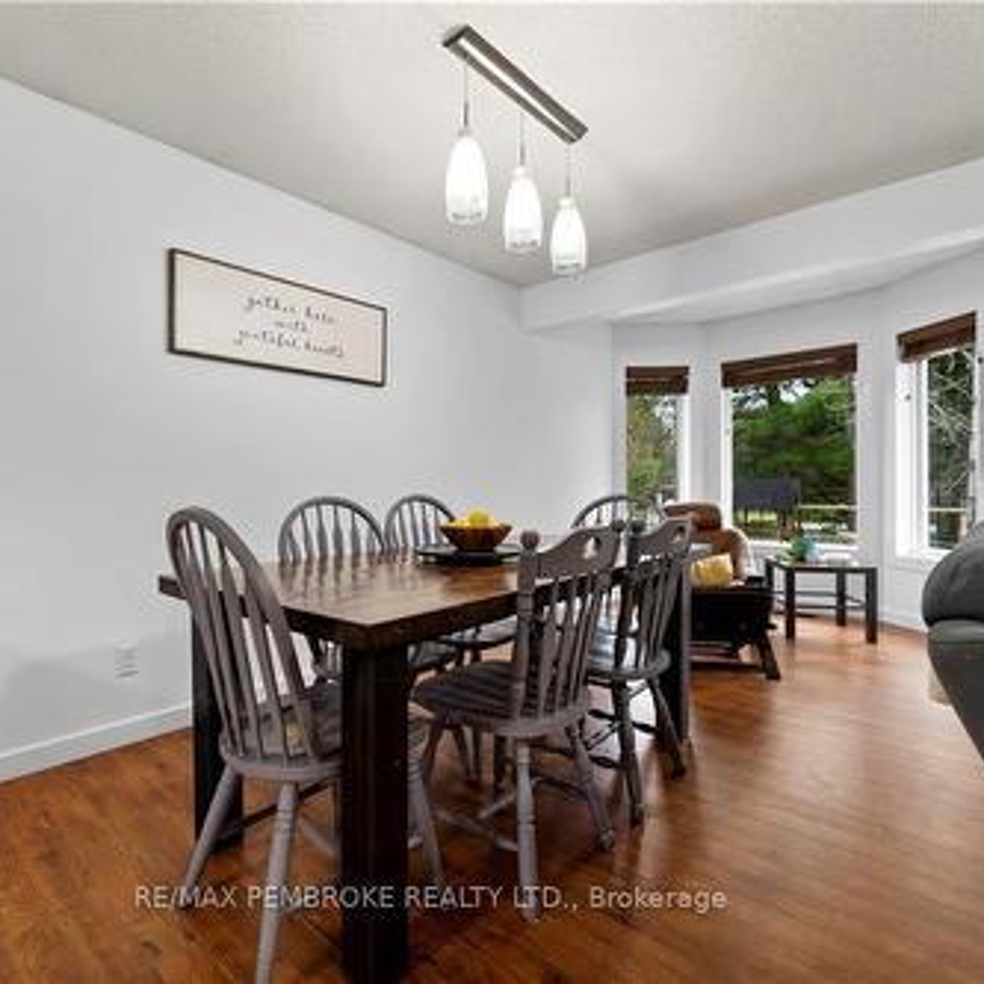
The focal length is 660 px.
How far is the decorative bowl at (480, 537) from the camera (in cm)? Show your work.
Endpoints: (440, 528), (511, 530)
Actual span ≈ 23.1 cm
Apparent span = √((511 - 440)² + (530 - 528)²) = 71 px
Distance = focal length · actual span / apparent span = 660 · 23.1 / 71 = 214.7 cm
